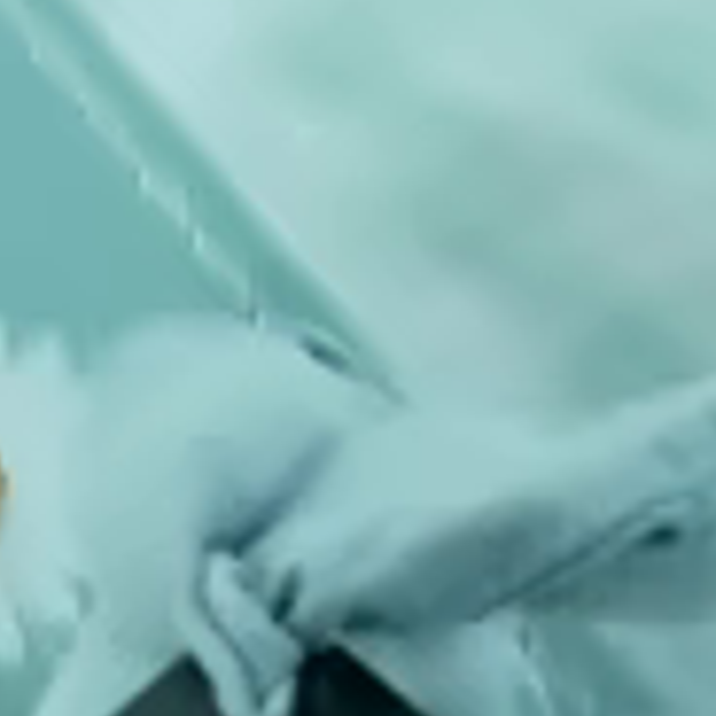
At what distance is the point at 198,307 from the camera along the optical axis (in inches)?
22.36

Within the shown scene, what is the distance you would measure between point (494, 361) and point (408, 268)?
0.135ft

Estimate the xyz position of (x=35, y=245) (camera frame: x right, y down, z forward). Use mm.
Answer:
(-106, -37, 580)

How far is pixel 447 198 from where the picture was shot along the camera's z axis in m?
0.57

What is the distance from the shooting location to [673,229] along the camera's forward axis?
563mm

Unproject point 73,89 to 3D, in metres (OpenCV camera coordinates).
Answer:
(-0.096, -0.091, 0.597)

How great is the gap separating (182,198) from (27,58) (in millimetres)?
78

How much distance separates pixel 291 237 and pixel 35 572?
0.13 m

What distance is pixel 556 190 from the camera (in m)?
0.57

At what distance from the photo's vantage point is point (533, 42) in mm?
587

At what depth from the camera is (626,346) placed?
1.808 feet

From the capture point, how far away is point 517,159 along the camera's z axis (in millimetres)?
577

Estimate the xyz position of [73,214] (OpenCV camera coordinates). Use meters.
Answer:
(-0.094, -0.047, 0.582)

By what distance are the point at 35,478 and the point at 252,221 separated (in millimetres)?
108

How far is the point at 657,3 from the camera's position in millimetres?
588

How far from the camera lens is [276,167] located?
1.908ft

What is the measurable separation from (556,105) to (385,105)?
0.181 ft
